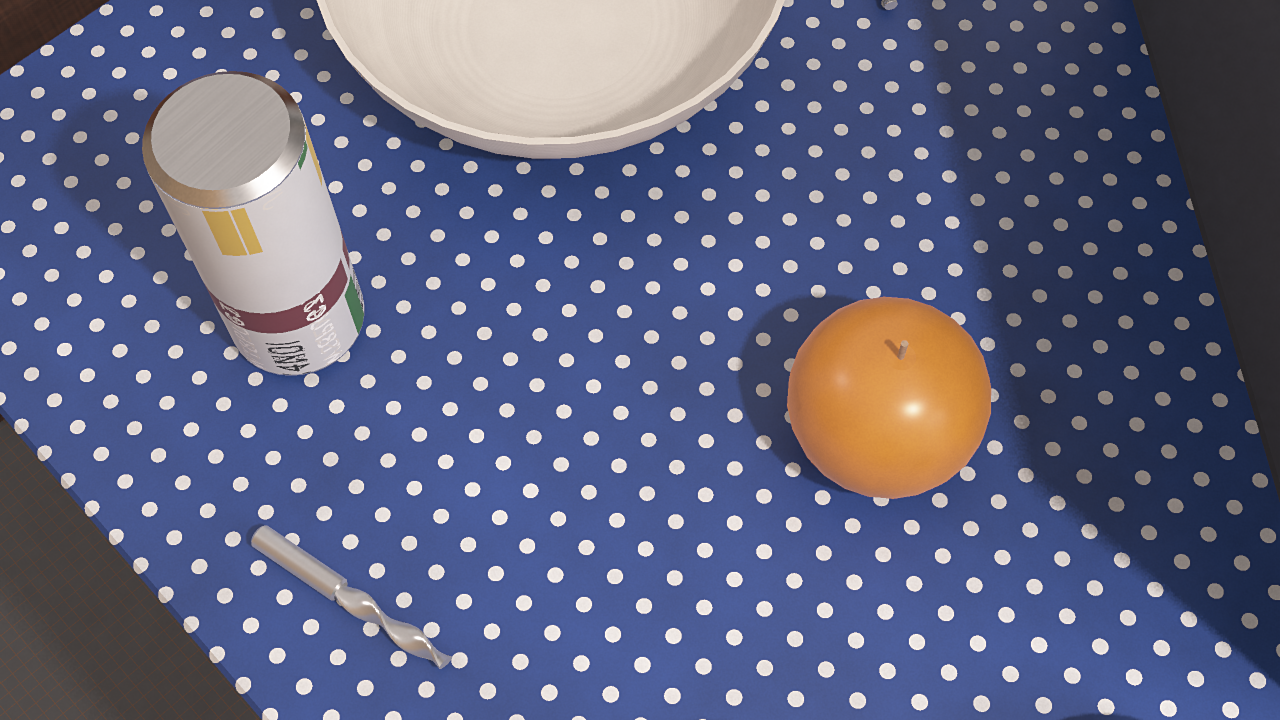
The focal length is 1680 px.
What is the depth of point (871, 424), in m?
0.58
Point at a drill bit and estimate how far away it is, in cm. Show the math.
Pixel: (343, 593)
Endpoints: (255, 532), (446, 663)
Apparent span = sqrt((446 - 255)^2 + (663 - 532)^2) = 232 px
Actual span ≈ 8.7 cm
Depth = focal length * actual span / apparent span = 1680 * 8.7 / 232 = 63.0 cm
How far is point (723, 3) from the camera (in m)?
0.71
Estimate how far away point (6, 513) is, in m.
1.46
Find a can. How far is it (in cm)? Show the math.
Pixel: (256, 219)
Endpoints: (191, 257), (326, 189)
Apparent span = sqrt((326 - 191)^2 + (257 - 189)^2) = 151 px
Actual span ≈ 5.2 cm
Depth = focal length * actual span / apparent span = 1680 * 5.2 / 151 = 57.9 cm
